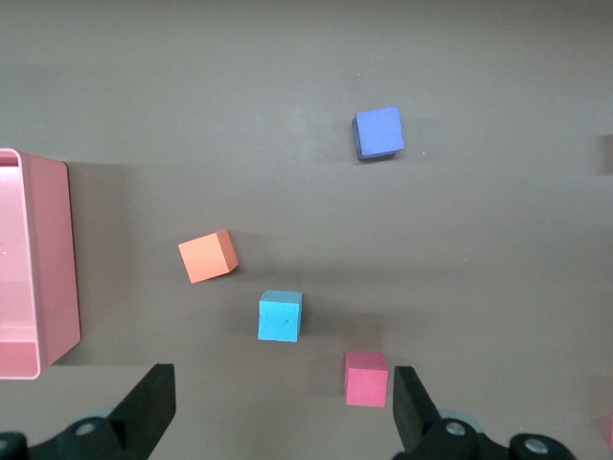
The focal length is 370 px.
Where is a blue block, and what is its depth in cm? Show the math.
Location: (280, 306)
Edge pixels: (278, 341), (281, 291)
Span in the image = sqrt((281 - 278)**2 + (341 - 291)**2) = 50 px
Real span ~ 7.5 cm
Depth = focal length * real span / span in the image = 370 * 7.5 / 50 = 55.5 cm
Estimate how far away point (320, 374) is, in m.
0.617
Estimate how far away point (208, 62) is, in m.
0.558
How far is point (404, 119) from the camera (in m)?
0.558
